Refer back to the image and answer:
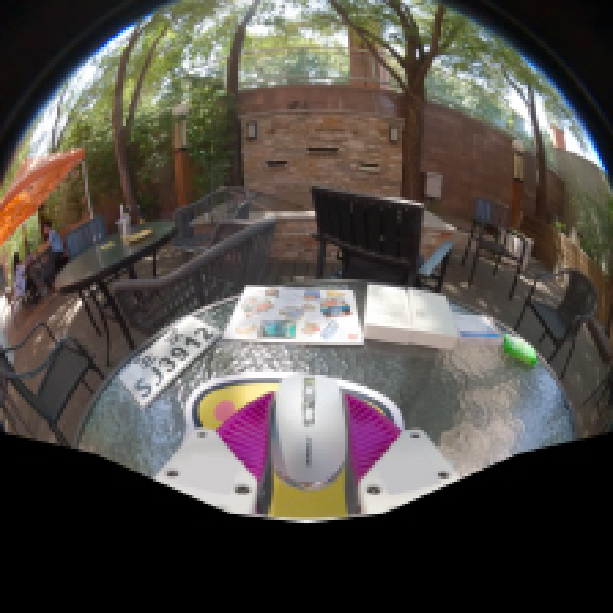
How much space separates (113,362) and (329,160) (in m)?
3.797

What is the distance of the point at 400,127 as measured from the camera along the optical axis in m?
2.820

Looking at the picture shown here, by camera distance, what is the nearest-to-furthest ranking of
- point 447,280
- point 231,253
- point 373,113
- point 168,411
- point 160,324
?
point 168,411, point 231,253, point 160,324, point 447,280, point 373,113

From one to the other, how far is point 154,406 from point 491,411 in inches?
17.33

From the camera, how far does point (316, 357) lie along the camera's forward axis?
32.1cm

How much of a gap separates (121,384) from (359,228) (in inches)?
34.35

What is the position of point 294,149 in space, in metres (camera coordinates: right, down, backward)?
(-0.199, -2.473, -3.195)

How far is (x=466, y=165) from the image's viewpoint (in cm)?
316.4

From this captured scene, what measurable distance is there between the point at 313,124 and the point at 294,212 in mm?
2089

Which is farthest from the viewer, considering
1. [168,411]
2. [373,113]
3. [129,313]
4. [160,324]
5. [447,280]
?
[373,113]

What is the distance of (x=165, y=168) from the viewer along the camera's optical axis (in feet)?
9.018

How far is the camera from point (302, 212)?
218.1cm

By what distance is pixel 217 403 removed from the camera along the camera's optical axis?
0.255 metres

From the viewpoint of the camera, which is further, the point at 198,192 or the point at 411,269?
the point at 198,192

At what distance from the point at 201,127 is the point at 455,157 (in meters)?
4.324

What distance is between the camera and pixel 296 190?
140.13 inches

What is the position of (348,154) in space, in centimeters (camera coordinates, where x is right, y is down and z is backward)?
(66.7, -239.3, -320.5)

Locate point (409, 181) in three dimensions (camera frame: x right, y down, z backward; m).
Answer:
(1.667, -2.016, -3.265)

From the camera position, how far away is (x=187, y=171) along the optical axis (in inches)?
101.75

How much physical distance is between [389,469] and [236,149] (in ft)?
13.377

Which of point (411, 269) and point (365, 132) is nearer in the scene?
point (411, 269)

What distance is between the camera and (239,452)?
0.275 ft

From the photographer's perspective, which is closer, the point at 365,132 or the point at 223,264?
the point at 223,264
